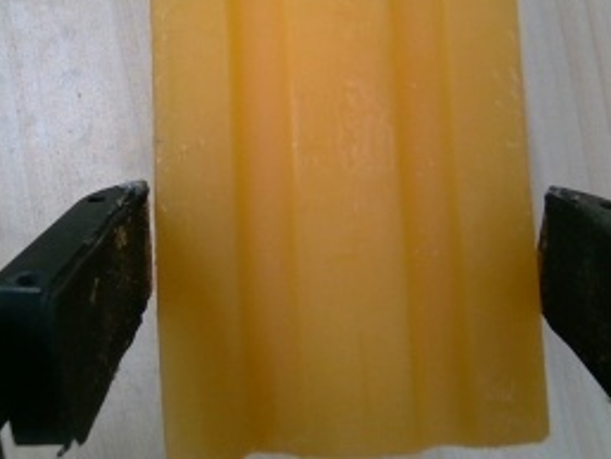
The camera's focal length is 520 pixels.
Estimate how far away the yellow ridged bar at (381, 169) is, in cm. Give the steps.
Real size ~ 5.9 cm
Edge pixels: (155, 181), (528, 162)
Size in pixels = sqrt((528 - 155)**2 + (181 - 162)**2) = 373 px
Depth = focal length * real size / size in pixels = 520 * 5.9 / 373 = 8.2 cm
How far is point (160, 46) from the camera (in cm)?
8.2
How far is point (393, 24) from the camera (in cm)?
9.0
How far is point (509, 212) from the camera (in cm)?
8.1
